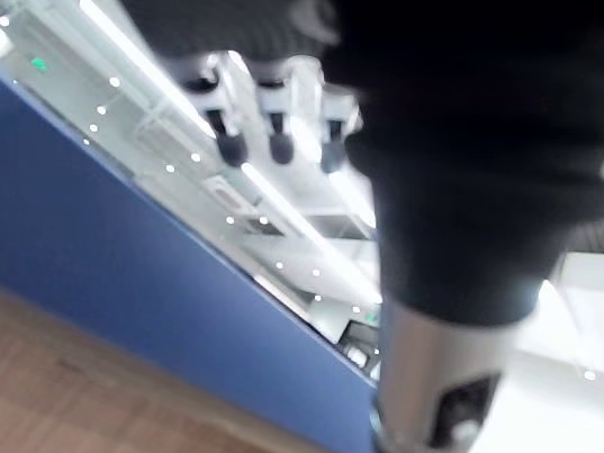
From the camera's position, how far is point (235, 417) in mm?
85

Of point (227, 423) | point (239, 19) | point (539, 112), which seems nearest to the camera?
point (539, 112)

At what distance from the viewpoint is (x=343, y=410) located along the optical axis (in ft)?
0.34

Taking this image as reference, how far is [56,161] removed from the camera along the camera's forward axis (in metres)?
0.07

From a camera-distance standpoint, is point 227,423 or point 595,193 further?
point 227,423

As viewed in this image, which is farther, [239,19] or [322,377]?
[322,377]

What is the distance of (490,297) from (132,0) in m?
0.08

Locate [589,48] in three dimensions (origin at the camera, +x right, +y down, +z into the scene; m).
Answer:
(0.033, -0.021, 0.037)

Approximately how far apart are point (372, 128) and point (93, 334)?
2.56 inches

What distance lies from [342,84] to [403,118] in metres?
0.01

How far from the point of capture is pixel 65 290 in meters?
0.07

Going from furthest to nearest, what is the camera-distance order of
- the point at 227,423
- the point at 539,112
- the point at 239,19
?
the point at 227,423 → the point at 239,19 → the point at 539,112

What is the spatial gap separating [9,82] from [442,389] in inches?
3.97

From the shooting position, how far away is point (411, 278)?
0.06m

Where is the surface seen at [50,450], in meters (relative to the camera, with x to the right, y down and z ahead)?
(-0.105, 0.094, 0.150)

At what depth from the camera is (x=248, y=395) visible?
0.09 metres

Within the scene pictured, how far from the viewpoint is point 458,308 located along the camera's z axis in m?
0.06

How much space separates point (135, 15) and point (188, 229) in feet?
0.14

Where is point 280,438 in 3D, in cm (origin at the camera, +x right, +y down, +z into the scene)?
(-0.6, 5.7, 9.2)

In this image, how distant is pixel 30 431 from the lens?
0.484ft

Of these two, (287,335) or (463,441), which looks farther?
(287,335)

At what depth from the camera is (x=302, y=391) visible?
95 millimetres

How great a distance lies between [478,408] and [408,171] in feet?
0.18
